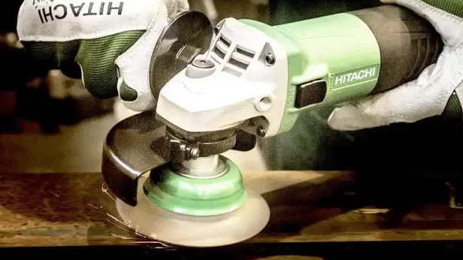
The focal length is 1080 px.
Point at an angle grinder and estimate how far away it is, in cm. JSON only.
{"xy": [244, 108], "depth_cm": 80.6}
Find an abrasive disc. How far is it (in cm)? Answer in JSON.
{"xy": [194, 224], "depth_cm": 86.2}
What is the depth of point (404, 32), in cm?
89.8
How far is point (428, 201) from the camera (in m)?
1.017
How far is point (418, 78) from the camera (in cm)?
91.9
